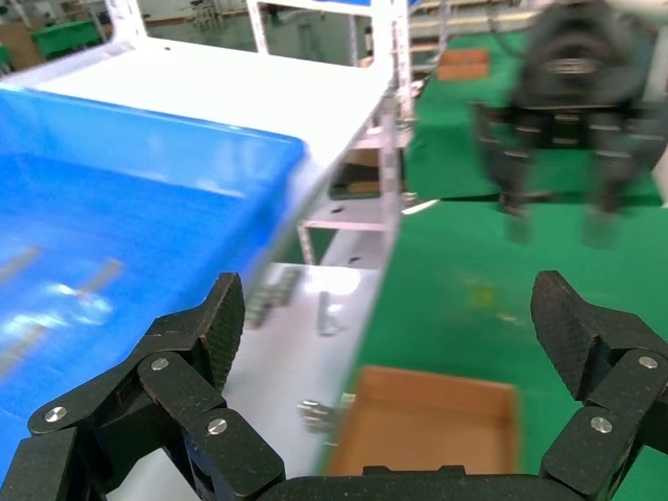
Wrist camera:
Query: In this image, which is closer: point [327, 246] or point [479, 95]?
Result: point [479, 95]
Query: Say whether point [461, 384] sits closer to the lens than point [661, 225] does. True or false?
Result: true
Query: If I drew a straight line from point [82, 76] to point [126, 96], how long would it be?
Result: roughly 0.107 m
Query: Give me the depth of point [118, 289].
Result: roughly 0.345 m
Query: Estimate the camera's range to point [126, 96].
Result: roughly 0.639 m
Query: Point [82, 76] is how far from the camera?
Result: roughly 0.687 m
